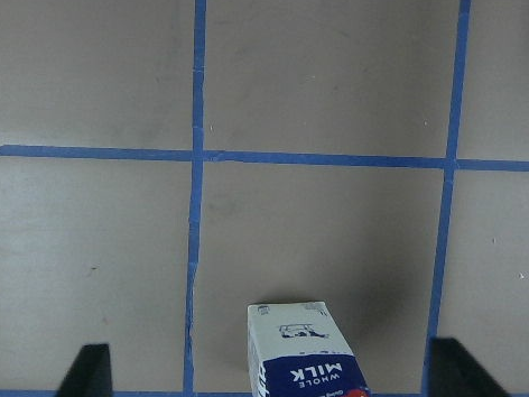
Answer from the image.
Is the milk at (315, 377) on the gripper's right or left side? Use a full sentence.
From the hand's current position, the milk at (315, 377) is to the right.
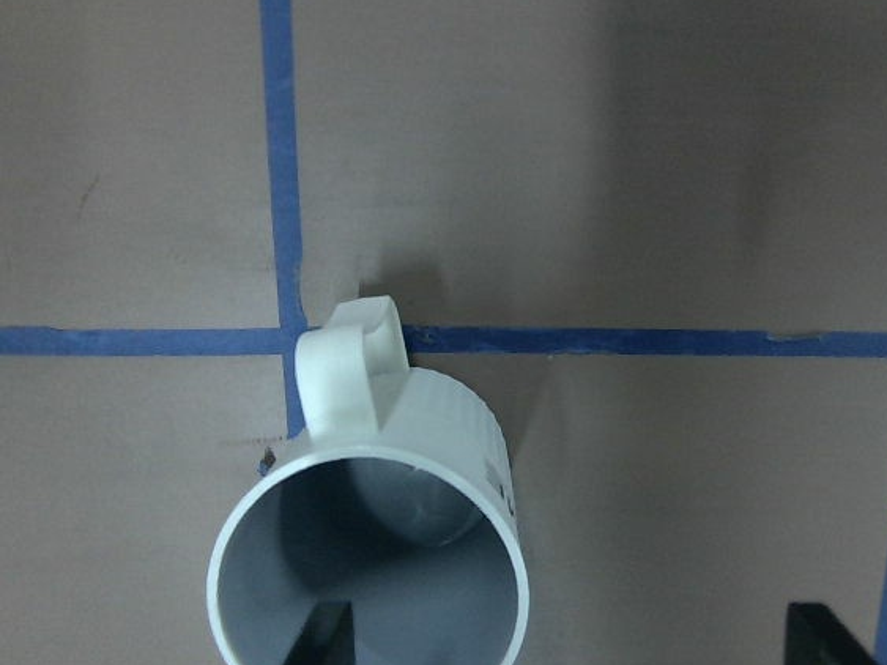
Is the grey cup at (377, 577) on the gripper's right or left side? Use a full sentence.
From the hand's current position, the grey cup at (377, 577) is to the left.
